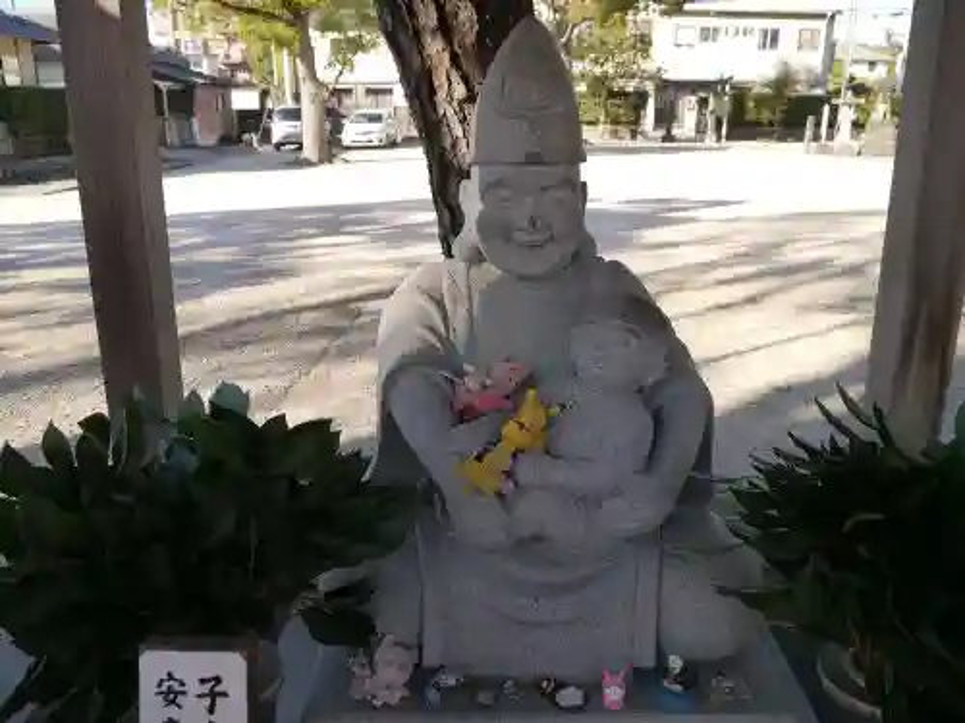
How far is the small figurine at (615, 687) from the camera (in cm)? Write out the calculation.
Opposite edges: (613, 671), (613, 710)
True size ≈ 6.0 cm
Size in pixels = 710 − 671 = 39 px
Focal length ≈ 950 px
Distance from the camera = focal length × true size / size in pixels = 950 × 6.0 / 39 = 146.2 cm
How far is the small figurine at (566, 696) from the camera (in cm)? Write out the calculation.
Opposite edges: (538, 687), (588, 700)
True size ≈ 8.0 cm
Size in pixels = √((588 − 538)² + (700 − 687)²) = 52 px
Distance from the camera = focal length × true size / size in pixels = 950 × 8.0 / 52 = 146.2 cm
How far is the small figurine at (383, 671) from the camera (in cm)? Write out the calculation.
Opposite edges: (381, 634), (381, 706)
True size ≈ 11.1 cm
Size in pixels = 706 − 634 = 72 px
Distance from the camera = focal length × true size / size in pixels = 950 × 11.1 / 72 = 146.5 cm
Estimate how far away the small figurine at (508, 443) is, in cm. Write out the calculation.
Opposite edges: (546, 404), (475, 487)
True size ≈ 16.9 cm
Size in pixels = √((546 − 475)² + (487 − 404)²) = 109 px
Distance from the camera = focal length × true size / size in pixels = 950 × 16.9 / 109 = 147.3 cm
